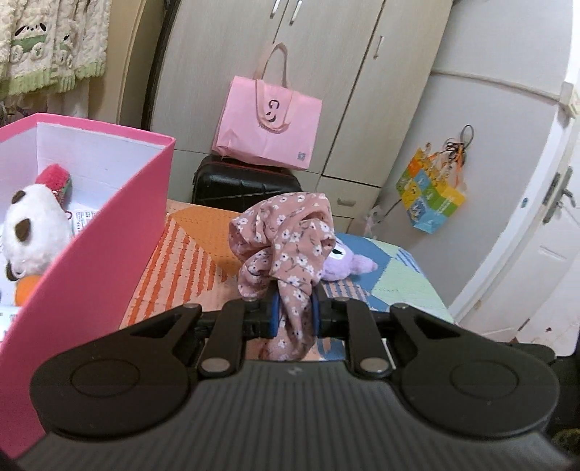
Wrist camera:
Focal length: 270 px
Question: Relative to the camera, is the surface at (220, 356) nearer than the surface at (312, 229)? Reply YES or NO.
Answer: YES

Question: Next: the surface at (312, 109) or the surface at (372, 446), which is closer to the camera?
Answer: The surface at (372, 446)

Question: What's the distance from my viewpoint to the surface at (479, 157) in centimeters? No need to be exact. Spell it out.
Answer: Seventy-five centimetres

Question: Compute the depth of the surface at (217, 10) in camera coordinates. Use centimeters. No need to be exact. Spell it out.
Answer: Sixty-five centimetres

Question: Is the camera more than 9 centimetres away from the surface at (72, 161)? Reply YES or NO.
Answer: YES

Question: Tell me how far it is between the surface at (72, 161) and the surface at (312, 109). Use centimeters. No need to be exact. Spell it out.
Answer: Seventy-seven centimetres

